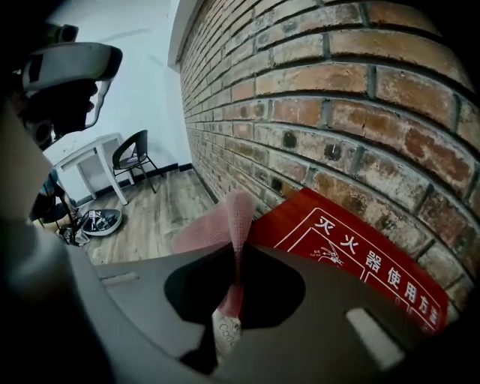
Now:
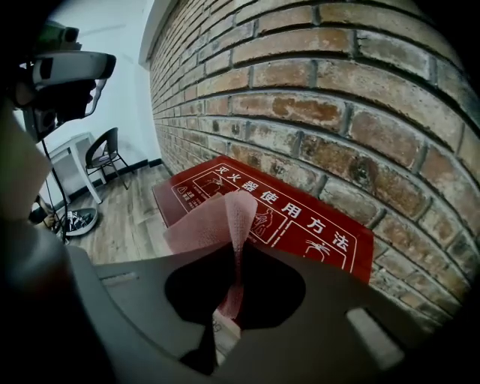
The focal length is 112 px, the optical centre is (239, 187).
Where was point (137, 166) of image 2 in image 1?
[167, 169]
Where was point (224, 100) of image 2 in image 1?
[313, 103]
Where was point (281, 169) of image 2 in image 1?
[392, 224]
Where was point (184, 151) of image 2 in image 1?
[223, 162]
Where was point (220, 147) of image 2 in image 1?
[292, 170]
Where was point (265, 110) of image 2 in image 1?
[393, 140]
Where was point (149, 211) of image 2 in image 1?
[177, 221]
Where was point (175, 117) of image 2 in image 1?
[215, 121]
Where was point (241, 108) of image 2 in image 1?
[349, 123]
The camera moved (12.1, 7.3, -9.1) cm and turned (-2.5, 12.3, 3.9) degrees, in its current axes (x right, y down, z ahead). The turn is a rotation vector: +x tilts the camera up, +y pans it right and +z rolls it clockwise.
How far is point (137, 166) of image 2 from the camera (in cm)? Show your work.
Match in image 1: (167, 169)
Lens distortion: too large to triangulate
Depth ≈ 135.0 cm
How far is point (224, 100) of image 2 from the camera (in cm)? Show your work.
Match in image 1: (313, 103)
Lens distortion: too large to triangulate
Depth ≈ 24.7 cm
